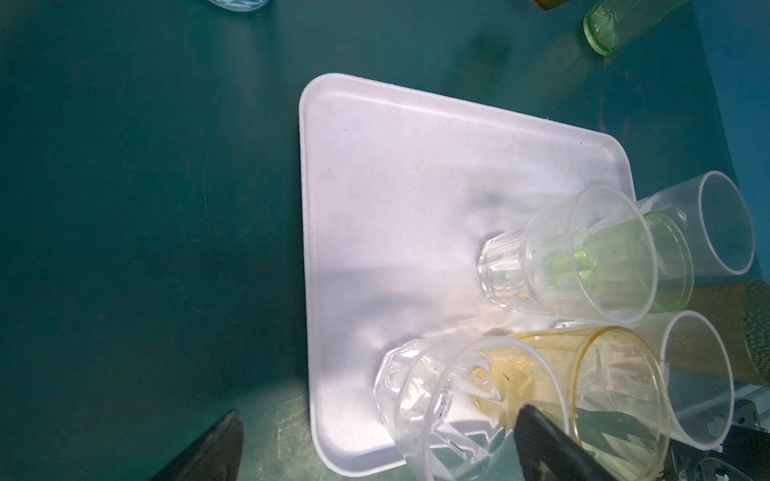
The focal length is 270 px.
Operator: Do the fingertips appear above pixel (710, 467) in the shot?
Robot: Yes.
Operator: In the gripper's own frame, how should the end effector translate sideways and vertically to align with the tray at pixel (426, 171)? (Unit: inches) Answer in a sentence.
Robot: To line the gripper up with the tray at pixel (426, 171) in its own frame, it should move 1.7in to the right and 1.9in up.
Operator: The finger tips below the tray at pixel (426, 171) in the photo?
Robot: Yes.
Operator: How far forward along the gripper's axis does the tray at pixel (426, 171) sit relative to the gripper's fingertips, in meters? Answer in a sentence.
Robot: To be level with the tray at pixel (426, 171), the gripper must still advance 0.178m.
